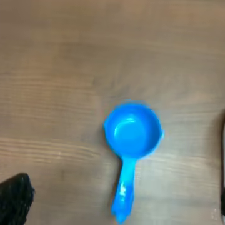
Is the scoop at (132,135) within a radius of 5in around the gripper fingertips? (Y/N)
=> N
